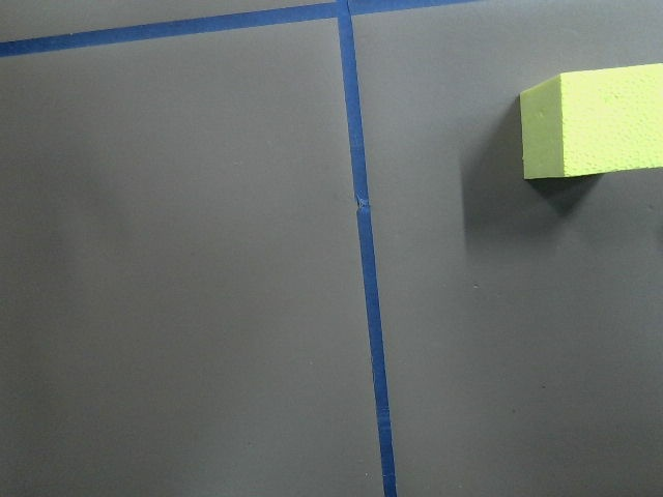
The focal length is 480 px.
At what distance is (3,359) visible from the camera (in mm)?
360

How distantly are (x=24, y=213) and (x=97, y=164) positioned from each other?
6.6 cm

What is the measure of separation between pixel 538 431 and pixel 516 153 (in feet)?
0.689

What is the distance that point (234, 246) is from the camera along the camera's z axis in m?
0.349

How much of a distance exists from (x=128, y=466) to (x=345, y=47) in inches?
13.83

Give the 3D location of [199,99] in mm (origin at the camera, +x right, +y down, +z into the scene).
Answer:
(-92, -105, 335)

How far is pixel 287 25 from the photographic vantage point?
1.077 ft

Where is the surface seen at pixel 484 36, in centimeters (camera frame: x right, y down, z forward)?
(10.4, -14.7, 32.9)

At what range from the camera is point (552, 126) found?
11.43 inches

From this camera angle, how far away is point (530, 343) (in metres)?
0.358

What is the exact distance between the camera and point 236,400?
36.4 cm

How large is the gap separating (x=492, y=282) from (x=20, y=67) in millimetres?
366

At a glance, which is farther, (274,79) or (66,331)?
(66,331)

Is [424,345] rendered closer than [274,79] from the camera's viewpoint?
No

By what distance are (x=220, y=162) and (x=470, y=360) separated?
234 mm

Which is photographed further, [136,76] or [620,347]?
[620,347]

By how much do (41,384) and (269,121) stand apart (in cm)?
26.1

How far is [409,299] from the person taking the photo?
1.162 ft

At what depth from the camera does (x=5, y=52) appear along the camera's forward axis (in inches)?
13.02

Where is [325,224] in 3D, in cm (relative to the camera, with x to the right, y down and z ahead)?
(-0.4, -2.0, 34.6)

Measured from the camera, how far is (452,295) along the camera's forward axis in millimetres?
354
